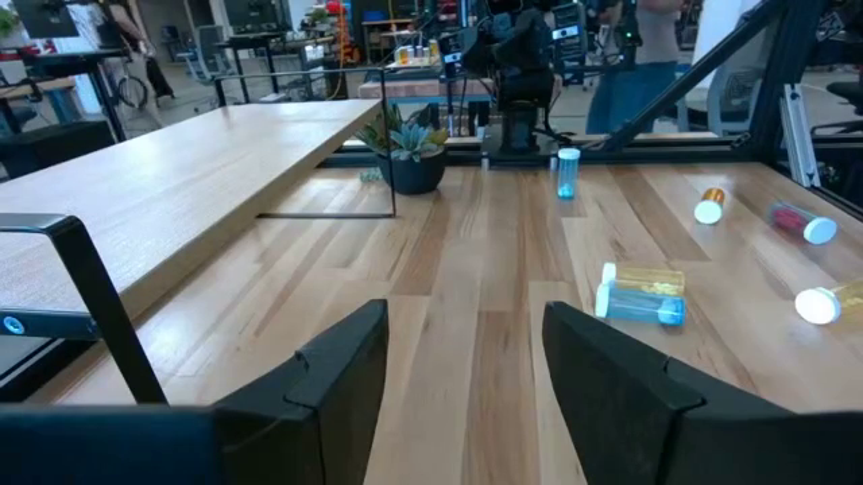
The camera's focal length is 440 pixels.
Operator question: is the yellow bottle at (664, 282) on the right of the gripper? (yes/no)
Yes.
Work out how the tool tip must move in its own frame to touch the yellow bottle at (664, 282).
7.3 in right, 4.0 in down, 9.6 in forward.
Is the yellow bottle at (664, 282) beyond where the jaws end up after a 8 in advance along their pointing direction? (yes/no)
Yes.
